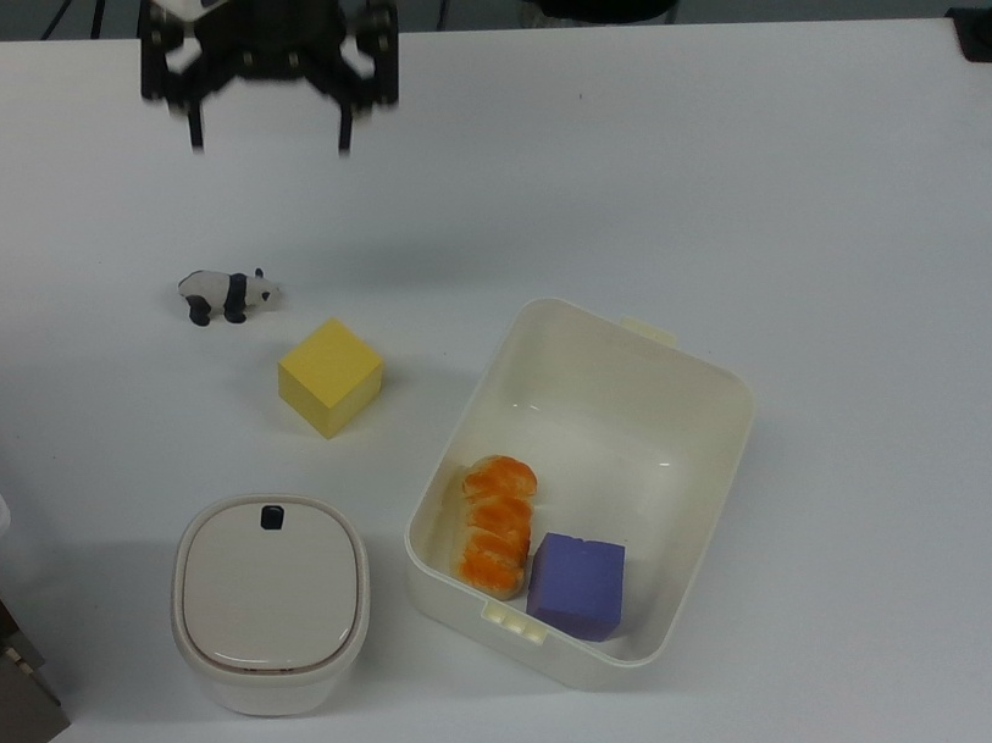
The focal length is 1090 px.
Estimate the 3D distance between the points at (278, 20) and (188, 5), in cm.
7.5
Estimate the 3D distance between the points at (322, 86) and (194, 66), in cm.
8.0
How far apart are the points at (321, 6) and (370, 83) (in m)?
0.089
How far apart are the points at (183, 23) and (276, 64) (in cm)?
5.6
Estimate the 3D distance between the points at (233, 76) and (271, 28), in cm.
6.3
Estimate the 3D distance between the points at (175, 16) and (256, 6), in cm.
7.0
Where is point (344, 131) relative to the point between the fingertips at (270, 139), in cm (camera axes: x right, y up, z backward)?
4.7, -0.1, 2.3
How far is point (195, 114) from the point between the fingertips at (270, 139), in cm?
5.7
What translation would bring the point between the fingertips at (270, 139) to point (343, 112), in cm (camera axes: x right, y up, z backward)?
4.6, 0.7, 3.4
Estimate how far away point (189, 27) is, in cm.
60.1
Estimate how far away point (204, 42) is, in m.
0.603
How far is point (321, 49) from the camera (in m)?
0.608
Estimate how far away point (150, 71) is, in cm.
62.1
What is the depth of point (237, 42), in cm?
60.2
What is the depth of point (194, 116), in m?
0.655
